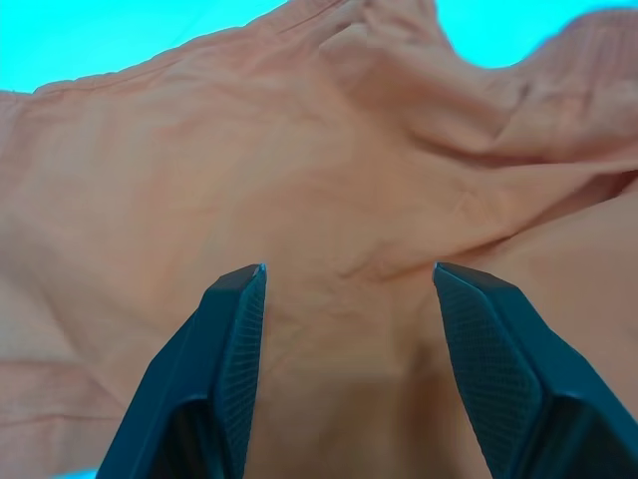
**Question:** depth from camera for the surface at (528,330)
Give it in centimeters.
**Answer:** 6.7 centimeters

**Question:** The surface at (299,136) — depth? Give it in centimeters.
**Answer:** 15.9 centimeters

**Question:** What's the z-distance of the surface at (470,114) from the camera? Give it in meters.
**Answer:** 0.148 meters

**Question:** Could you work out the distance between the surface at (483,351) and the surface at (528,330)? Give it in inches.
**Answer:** 0.4 inches

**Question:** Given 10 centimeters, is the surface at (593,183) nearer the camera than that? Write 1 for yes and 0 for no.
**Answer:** 0

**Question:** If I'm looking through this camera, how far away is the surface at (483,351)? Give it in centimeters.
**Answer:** 7.4 centimeters

